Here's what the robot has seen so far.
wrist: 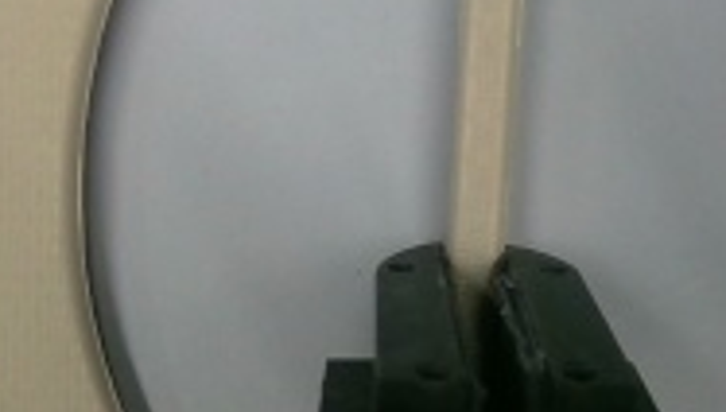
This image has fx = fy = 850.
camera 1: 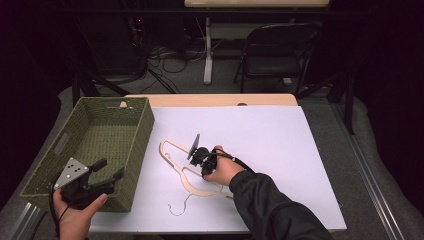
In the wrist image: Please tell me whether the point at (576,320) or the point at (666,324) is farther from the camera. point at (666,324)
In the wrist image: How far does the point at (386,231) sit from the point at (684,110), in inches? 1.6
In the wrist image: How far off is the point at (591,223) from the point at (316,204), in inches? 1.4
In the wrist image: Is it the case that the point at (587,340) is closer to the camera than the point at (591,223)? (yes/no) yes
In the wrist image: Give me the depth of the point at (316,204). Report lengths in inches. 4.3
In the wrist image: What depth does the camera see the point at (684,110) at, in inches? 4.1
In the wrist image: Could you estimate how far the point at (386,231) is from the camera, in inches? 4.2
